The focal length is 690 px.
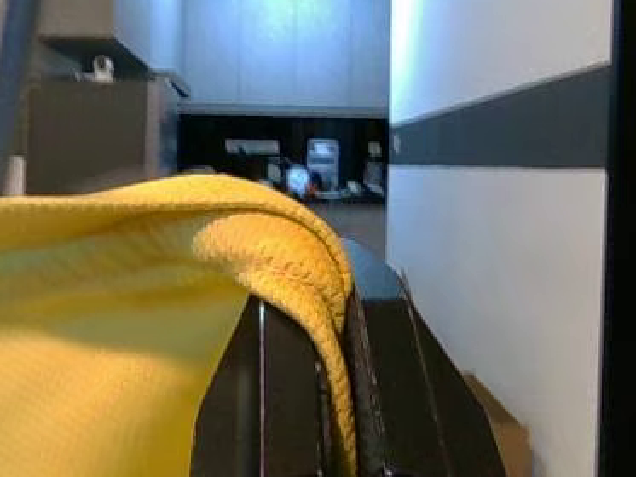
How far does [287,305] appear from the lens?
0.078m

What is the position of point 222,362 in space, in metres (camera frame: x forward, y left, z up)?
(0.075, 0.010, -0.013)

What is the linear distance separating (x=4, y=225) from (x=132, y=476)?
3.9 centimetres

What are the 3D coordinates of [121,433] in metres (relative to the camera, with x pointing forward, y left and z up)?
(0.097, 0.027, -0.027)

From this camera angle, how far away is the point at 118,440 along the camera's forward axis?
0.097 meters

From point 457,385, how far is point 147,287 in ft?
0.142

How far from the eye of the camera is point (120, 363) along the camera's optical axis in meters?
0.098

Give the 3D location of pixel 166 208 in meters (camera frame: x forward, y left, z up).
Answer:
(0.088, 0.020, 0.004)

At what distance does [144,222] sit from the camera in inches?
3.59

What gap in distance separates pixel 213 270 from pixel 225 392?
20 mm

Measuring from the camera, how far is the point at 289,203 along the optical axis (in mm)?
89

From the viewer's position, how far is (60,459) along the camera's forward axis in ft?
0.318

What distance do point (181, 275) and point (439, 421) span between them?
0.038 m

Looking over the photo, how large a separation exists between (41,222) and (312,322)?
43 millimetres

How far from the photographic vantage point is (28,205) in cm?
9.3

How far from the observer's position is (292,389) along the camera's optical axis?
7.3 cm

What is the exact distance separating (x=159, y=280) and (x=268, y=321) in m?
0.024

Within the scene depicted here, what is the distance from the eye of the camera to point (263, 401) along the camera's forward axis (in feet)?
0.235
